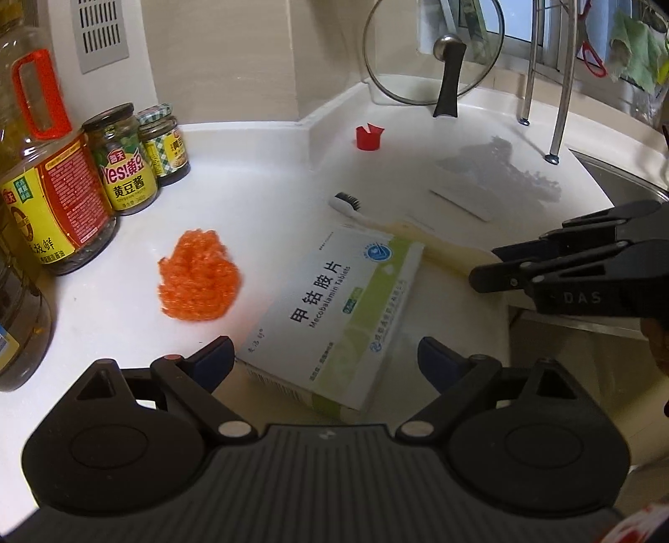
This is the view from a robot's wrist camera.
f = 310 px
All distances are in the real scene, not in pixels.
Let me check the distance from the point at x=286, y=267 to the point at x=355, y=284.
around 7.8 cm

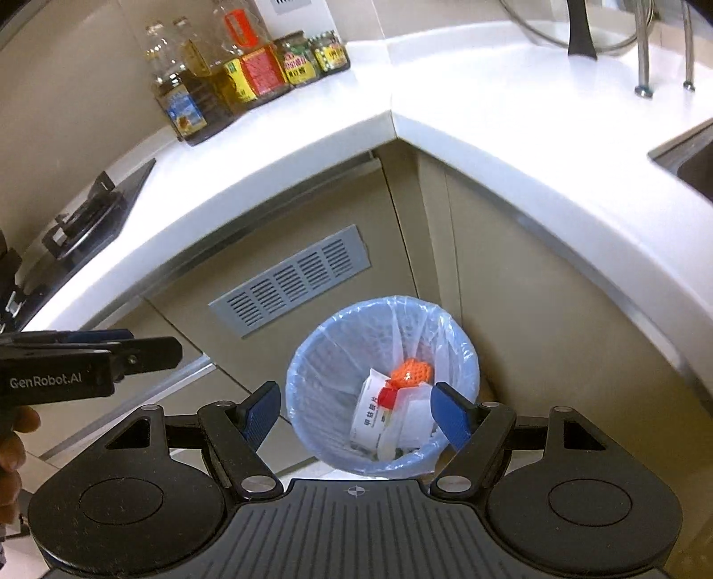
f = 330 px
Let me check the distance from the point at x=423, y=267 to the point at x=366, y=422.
around 26.1 cm

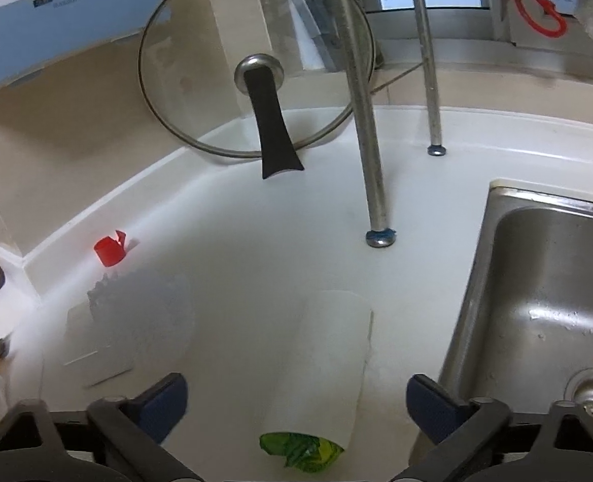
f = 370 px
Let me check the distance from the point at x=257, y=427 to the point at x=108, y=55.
around 50.6 cm

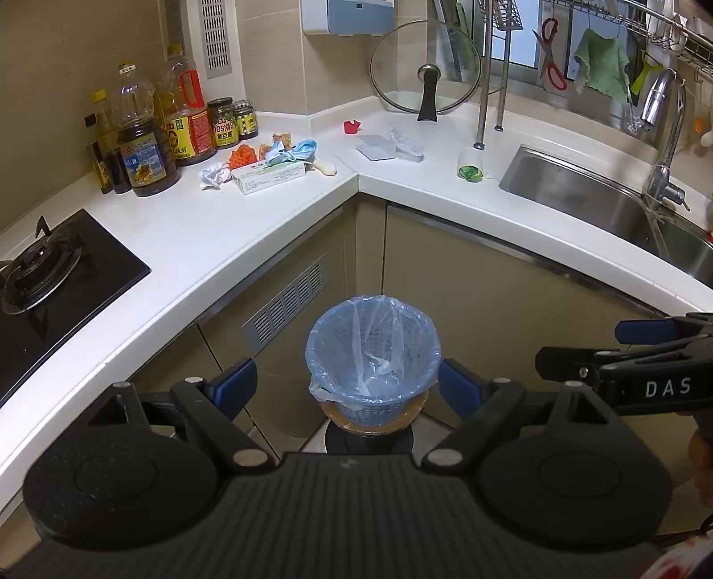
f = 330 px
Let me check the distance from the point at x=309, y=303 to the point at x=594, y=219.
around 81.8 cm

